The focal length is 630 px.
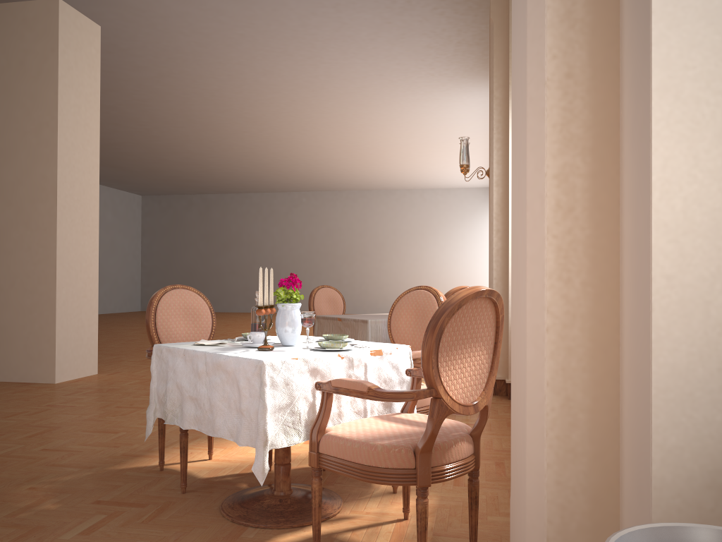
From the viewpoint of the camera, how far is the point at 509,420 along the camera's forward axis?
14.2 feet

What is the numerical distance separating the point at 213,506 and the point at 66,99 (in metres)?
4.82

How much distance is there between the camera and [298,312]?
2.58 m

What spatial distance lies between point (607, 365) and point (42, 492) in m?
2.66

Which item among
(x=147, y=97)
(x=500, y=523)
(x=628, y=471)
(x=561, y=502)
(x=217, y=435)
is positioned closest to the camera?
(x=628, y=471)

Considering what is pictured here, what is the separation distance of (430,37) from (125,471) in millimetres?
6403

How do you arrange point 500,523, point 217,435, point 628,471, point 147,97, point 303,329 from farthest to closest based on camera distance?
point 303,329 > point 147,97 > point 500,523 > point 217,435 > point 628,471

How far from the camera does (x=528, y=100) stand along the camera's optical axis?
110cm

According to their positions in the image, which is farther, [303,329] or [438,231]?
[438,231]

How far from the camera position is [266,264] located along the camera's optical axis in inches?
820

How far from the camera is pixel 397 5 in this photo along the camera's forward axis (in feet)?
22.6

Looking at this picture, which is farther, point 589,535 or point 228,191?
point 228,191

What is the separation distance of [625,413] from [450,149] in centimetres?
1354

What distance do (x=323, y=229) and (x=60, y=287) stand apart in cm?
1475

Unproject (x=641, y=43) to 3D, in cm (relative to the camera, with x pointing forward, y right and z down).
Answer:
(91, 41, -34)

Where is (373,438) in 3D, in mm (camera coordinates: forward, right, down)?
(2038, 40, 521)

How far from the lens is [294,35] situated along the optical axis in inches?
303

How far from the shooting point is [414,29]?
24.6ft

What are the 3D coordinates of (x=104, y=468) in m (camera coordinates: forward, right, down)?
(3.16, -1.30, 0.96)

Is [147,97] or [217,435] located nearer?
[217,435]

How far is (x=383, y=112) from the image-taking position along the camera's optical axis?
1112cm

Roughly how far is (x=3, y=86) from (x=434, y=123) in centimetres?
766

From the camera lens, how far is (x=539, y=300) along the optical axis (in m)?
1.07
